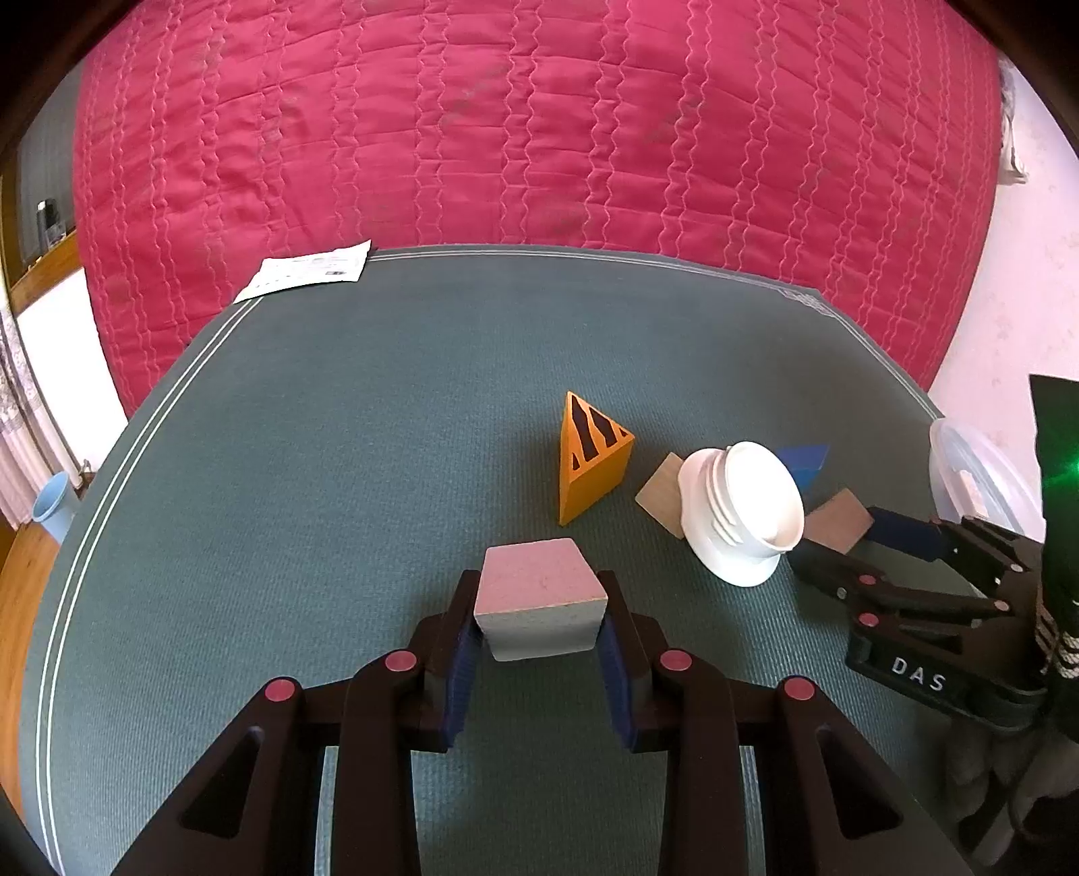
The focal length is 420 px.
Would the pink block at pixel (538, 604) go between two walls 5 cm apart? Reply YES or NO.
YES.

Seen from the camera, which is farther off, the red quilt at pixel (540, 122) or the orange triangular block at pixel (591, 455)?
The red quilt lies farther out.

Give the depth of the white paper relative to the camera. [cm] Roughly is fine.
About 36 cm.

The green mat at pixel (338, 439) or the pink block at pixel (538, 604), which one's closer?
Pretty sure it's the pink block.

